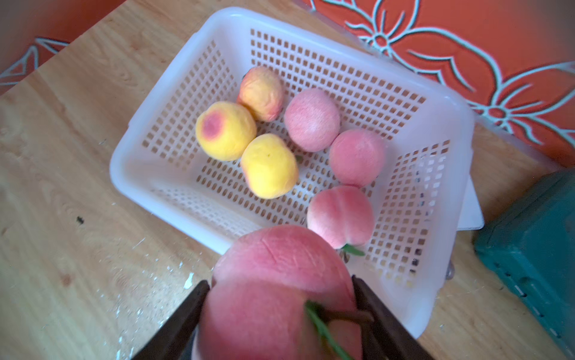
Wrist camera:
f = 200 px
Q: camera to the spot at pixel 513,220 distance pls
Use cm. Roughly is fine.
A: around 26 cm
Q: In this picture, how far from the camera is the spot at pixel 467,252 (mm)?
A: around 287 mm
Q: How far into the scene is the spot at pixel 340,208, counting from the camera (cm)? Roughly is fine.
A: around 23 cm
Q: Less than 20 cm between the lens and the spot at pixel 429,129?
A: no
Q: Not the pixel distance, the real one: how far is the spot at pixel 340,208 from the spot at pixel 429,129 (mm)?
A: around 155 mm
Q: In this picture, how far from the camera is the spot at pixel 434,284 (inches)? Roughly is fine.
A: around 7 in
